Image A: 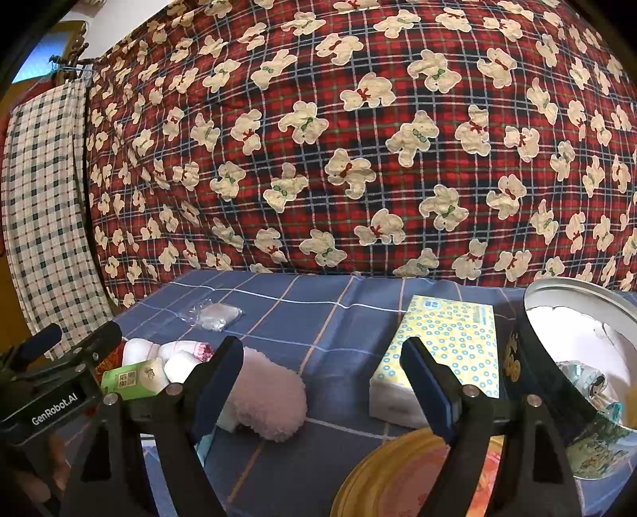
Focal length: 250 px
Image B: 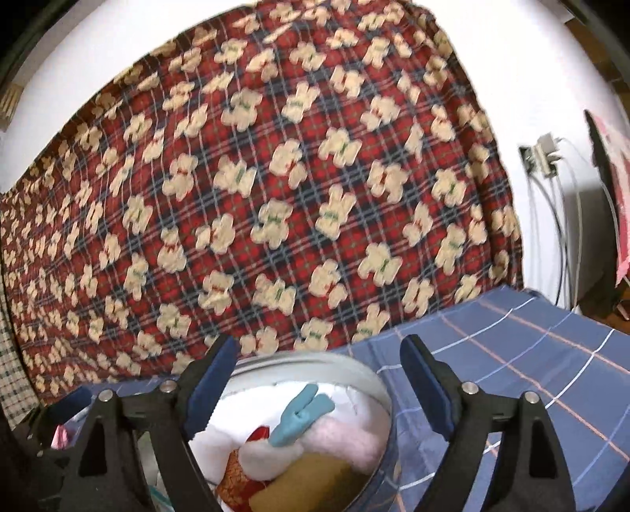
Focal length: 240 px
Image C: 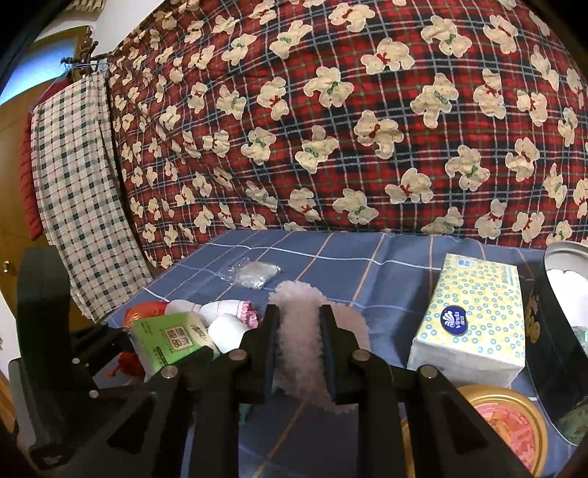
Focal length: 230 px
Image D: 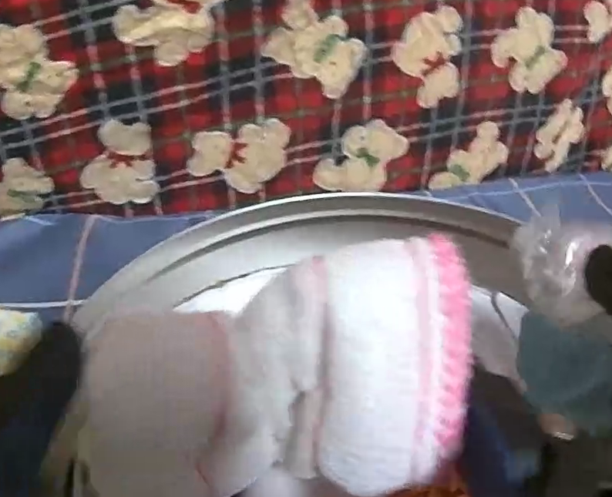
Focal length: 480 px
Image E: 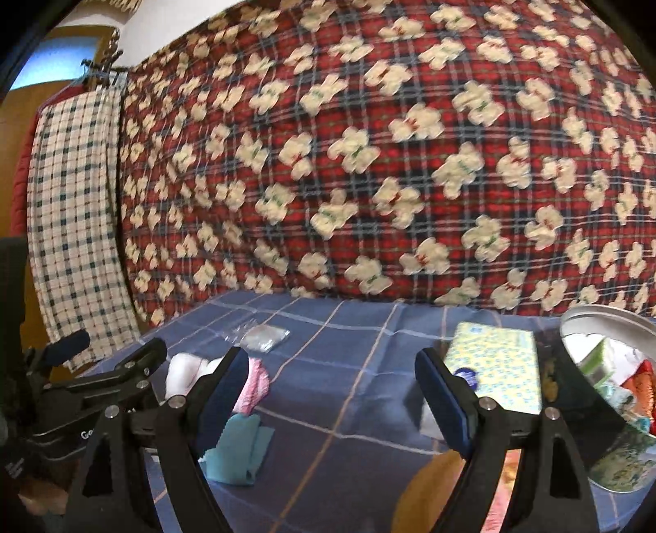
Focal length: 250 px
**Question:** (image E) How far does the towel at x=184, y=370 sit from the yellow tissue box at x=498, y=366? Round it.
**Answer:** 28 cm

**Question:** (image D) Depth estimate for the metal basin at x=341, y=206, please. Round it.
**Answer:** 26 cm

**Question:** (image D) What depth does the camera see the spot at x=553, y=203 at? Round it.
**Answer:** 38 cm

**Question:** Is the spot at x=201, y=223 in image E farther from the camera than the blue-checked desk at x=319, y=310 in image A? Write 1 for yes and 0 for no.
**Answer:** 1

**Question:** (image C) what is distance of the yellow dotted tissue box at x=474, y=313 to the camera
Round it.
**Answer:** 13 cm

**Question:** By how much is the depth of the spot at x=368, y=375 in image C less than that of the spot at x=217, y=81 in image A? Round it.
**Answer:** 24 cm

